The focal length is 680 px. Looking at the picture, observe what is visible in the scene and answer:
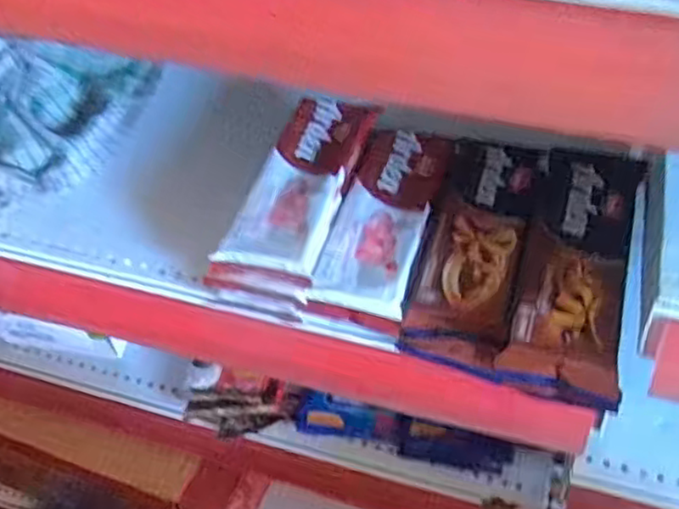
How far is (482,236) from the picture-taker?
428 mm

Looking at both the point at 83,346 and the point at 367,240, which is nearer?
the point at 367,240

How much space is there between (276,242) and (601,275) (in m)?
0.194

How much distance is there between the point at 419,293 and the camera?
403mm

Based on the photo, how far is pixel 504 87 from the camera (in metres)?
0.254

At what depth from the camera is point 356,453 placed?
592 millimetres

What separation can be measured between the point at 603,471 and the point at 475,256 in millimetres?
196

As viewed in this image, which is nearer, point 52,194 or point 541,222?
point 541,222

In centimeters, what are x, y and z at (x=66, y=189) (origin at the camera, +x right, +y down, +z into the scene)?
(-20.5, -4.9, 52.3)

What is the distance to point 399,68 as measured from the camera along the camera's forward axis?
275 mm

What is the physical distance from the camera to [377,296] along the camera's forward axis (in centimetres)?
40.5

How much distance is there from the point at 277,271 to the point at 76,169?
0.694ft

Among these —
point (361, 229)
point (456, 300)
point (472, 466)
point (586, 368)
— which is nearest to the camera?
point (586, 368)

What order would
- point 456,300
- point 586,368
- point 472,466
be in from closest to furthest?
point 586,368, point 456,300, point 472,466

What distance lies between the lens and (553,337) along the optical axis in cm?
35.4

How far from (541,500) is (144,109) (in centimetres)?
47.4

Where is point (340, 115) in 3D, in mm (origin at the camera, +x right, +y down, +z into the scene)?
(1, -103, 502)

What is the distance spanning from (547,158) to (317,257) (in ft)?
0.584

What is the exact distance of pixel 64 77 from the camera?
593 mm

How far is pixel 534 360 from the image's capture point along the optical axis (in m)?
0.356

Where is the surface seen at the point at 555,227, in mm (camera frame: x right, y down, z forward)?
(134, -17, 411)

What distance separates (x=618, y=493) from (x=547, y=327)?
191 mm

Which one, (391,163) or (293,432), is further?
(293,432)
